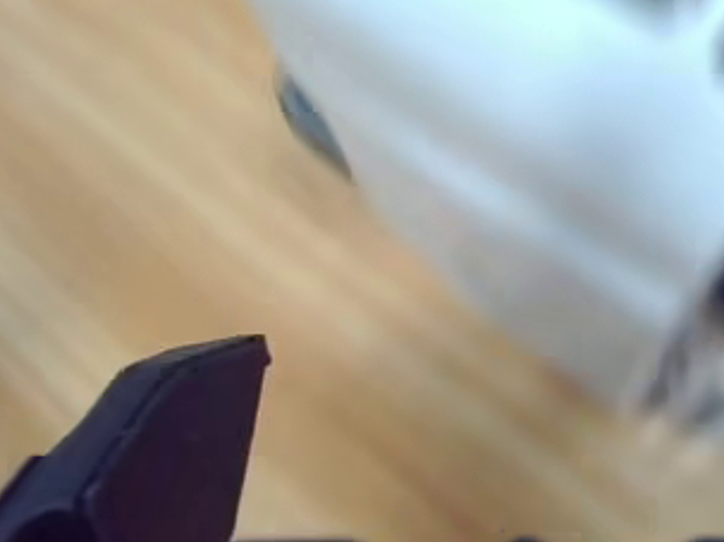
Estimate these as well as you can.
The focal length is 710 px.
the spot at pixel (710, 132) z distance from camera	6.3 in
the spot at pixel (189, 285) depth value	16.1 in
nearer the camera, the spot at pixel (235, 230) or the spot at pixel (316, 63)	The spot at pixel (316, 63)
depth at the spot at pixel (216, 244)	16.4 in
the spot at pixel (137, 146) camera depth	17.9 in
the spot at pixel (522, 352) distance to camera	13.9 in
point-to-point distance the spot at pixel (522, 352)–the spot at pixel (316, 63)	6.6 in
